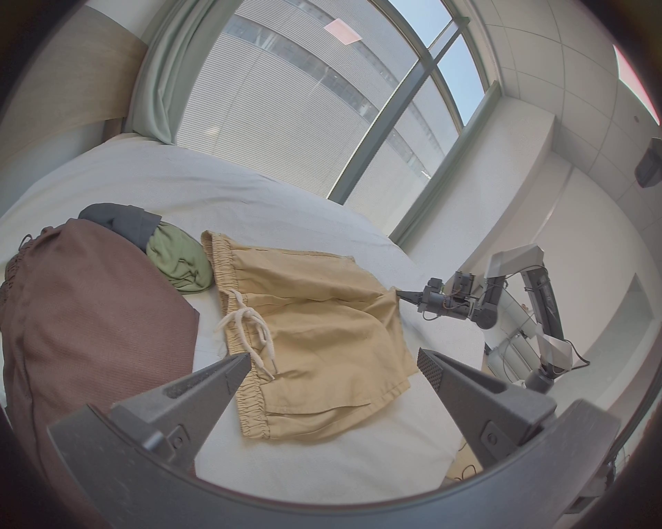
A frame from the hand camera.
### Depth check: which is nearer the camera, point (242, 149) or point (361, 331)?
(A) point (361, 331)
(B) point (242, 149)
A

### How far does the camera sit from point (287, 173)?
(A) 58.6 centimetres
(B) 119.6 centimetres
B

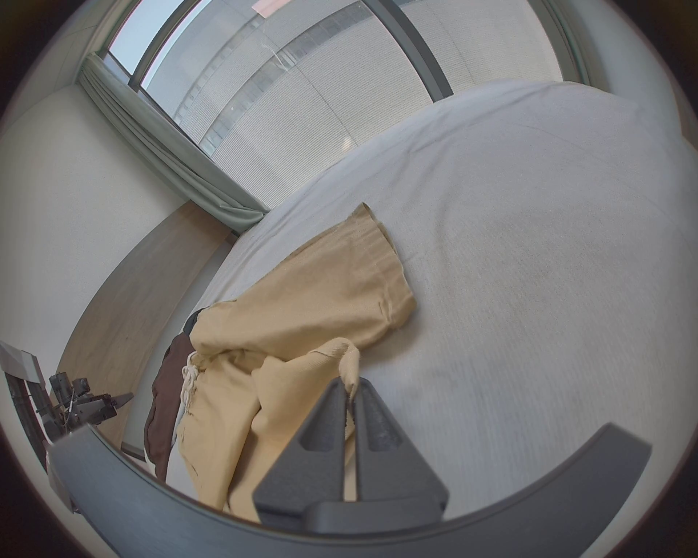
### Depth check: which is nearer the camera, point (331, 136) or point (475, 379)?
(A) point (331, 136)
(B) point (475, 379)
B

### How far does the camera sit from point (423, 399)?
(A) 14.0 centimetres
(B) 9.7 centimetres
B

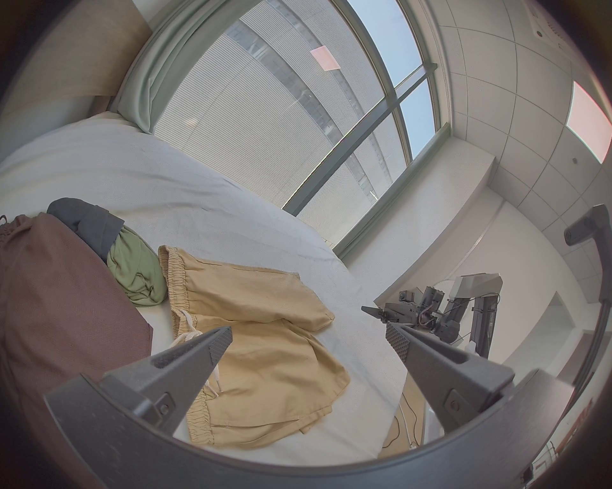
### Depth check: which is nearer the camera, point (270, 237) or point (328, 375)?
(A) point (270, 237)
(B) point (328, 375)
B

### How far does the camera sit from point (357, 157)?
(A) 79.0 centimetres
(B) 150.9 centimetres
(C) 41.4 centimetres
B

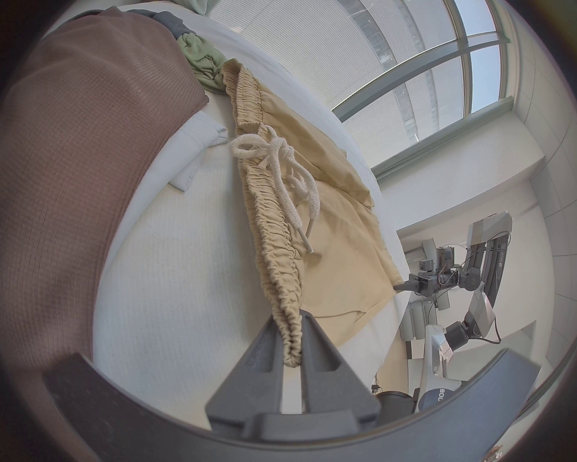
### Depth check: which is nearer the camera, point (229, 351) or point (213, 122)?
(A) point (213, 122)
(B) point (229, 351)
B

### How far does the camera sit from point (232, 338)?
(A) 8.3 centimetres
(B) 12.5 centimetres
(C) 18.6 centimetres
A

